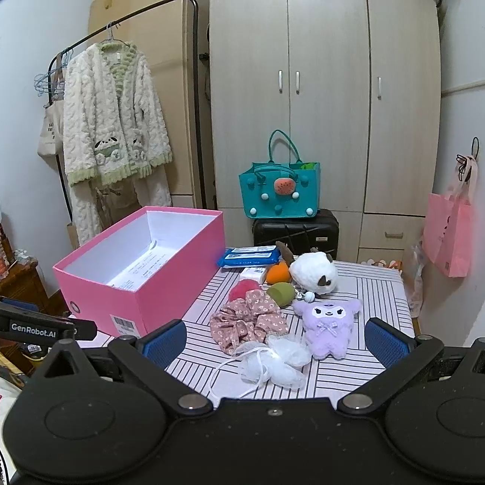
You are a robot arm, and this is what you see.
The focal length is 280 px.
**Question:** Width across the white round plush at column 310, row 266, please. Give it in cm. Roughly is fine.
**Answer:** 8 centimetres.

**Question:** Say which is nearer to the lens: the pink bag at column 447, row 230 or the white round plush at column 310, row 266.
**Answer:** The white round plush.

